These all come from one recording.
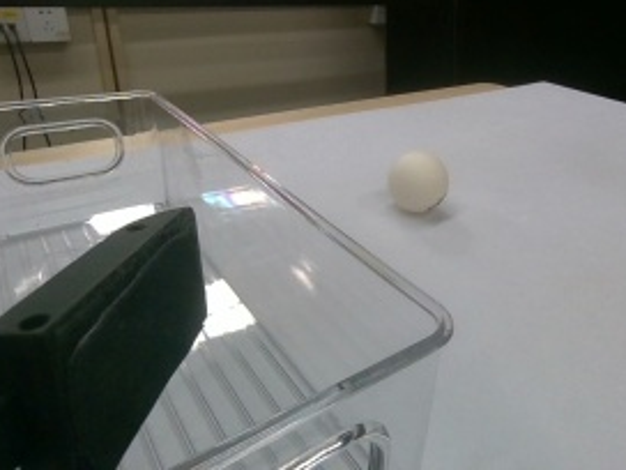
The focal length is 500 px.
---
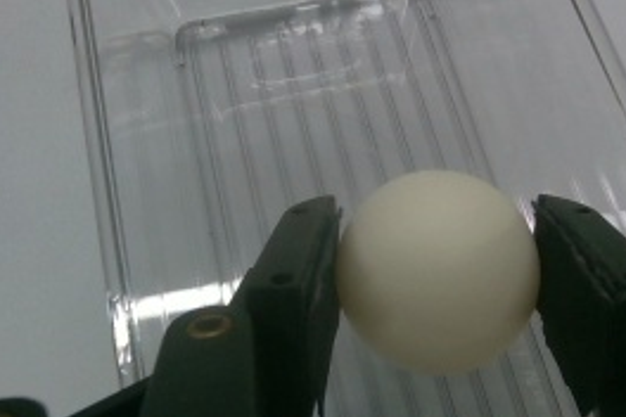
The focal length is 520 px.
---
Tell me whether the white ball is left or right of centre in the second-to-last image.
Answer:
right
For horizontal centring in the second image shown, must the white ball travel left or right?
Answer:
left
